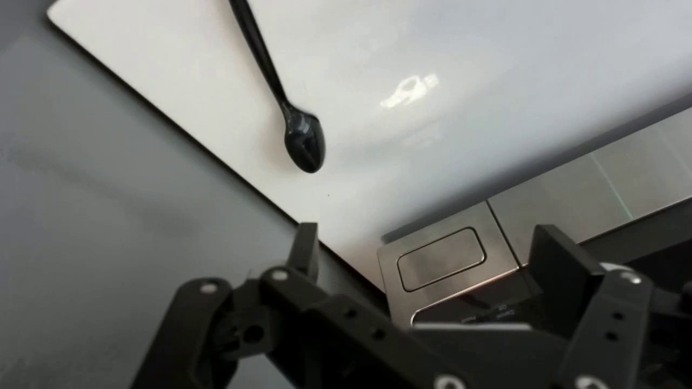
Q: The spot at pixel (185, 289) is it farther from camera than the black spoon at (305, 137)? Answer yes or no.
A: No
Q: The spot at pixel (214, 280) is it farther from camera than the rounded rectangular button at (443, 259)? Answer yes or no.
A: No
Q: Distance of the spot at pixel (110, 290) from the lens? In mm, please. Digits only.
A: 342
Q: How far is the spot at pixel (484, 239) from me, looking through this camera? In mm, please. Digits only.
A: 292
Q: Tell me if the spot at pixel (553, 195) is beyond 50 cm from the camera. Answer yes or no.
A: No
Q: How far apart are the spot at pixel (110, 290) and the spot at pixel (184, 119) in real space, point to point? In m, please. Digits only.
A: 0.193
